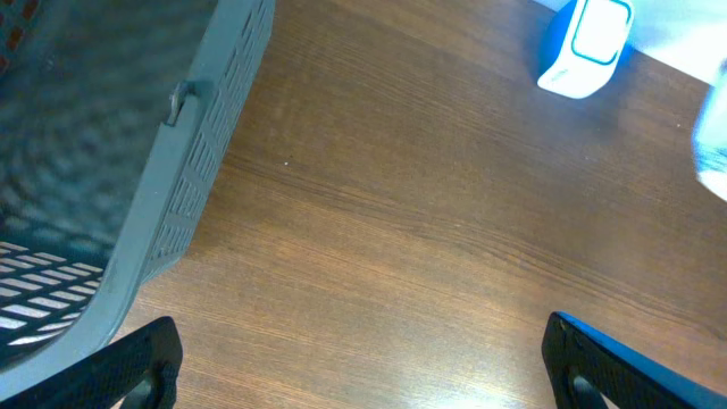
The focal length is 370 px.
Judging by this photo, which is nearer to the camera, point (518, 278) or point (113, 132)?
point (113, 132)

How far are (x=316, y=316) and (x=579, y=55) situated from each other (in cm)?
50.7

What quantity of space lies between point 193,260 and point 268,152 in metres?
0.160

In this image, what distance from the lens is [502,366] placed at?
0.504m

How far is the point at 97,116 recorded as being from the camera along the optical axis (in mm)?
432

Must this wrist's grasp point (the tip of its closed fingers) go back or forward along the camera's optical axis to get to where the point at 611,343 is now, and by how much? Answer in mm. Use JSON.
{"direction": "back", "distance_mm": 20}

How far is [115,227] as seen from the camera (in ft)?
1.378

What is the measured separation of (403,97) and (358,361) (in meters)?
0.363

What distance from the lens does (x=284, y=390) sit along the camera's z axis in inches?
17.50

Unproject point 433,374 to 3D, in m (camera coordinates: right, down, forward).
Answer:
(0.091, 0.222, 0.483)

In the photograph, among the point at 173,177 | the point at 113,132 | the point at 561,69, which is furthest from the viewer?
the point at 561,69

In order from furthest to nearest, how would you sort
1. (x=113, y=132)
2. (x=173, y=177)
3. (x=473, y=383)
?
(x=473, y=383)
(x=113, y=132)
(x=173, y=177)

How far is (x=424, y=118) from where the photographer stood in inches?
20.75

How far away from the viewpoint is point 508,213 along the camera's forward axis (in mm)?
535

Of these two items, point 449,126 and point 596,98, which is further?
point 596,98

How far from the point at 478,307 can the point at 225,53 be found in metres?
0.443

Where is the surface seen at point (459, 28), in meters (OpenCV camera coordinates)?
(0.145, -0.269, 0.558)

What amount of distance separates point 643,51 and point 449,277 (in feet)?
1.722

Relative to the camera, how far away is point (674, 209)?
1.963ft

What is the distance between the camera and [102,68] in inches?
17.32

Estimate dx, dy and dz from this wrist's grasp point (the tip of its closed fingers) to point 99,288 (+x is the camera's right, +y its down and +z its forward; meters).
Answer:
(-0.137, 0.009, 0.094)

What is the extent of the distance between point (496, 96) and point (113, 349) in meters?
0.578

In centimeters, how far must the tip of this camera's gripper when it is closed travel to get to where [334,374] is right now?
40.5

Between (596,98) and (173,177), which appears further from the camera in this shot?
(596,98)

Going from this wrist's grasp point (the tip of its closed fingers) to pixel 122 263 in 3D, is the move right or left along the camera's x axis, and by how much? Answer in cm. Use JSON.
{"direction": "left", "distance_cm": 12.6}

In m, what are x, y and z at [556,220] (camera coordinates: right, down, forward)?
(0.287, 0.023, 0.550)

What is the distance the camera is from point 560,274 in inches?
21.25
